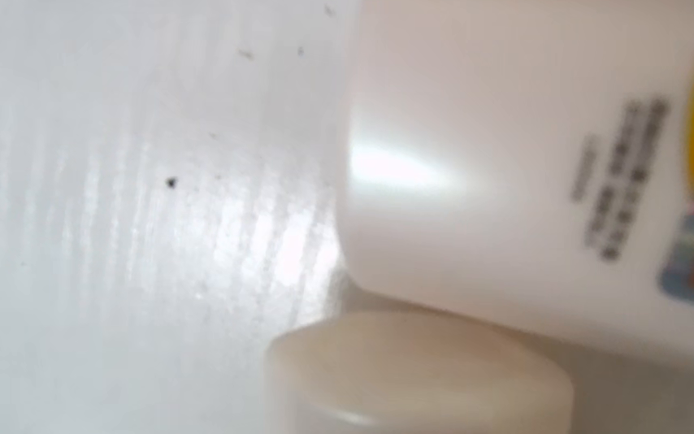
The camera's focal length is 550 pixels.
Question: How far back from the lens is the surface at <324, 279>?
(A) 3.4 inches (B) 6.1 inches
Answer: (A) 3.4 inches

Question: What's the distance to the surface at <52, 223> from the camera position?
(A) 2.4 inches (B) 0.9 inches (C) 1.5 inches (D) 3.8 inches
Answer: (D) 3.8 inches

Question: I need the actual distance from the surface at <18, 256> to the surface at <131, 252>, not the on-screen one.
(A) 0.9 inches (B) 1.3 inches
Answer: (A) 0.9 inches

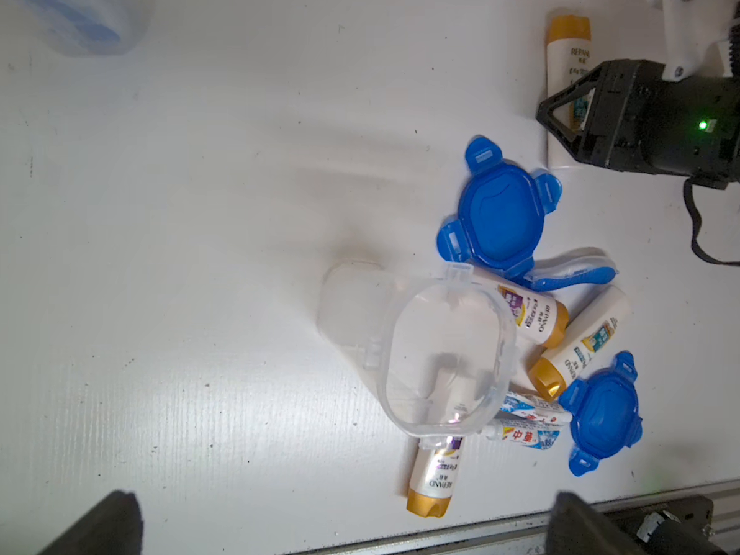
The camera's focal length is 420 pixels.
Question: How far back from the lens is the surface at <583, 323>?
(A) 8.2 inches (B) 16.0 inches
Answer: (B) 16.0 inches

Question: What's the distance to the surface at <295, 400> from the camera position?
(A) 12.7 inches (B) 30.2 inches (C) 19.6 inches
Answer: (A) 12.7 inches

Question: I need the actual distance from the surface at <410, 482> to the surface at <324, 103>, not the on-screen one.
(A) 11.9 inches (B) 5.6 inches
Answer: (A) 11.9 inches

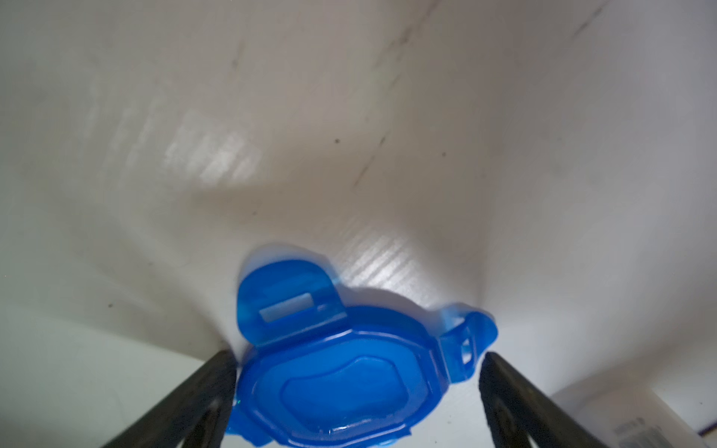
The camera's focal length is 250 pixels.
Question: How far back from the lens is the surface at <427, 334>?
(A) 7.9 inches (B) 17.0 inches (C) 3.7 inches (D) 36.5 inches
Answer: (C) 3.7 inches

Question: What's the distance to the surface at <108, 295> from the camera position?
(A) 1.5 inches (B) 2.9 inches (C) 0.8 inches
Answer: (B) 2.9 inches

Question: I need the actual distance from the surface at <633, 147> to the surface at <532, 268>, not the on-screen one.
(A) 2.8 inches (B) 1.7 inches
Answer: (B) 1.7 inches

